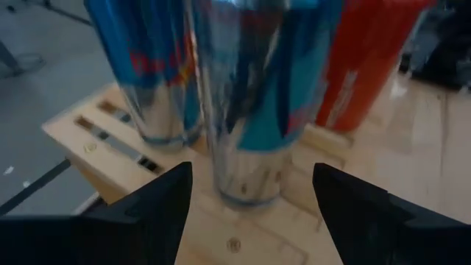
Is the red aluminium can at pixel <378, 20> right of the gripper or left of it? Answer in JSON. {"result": "right"}
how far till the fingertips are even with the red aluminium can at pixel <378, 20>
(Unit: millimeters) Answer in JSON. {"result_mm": 48}
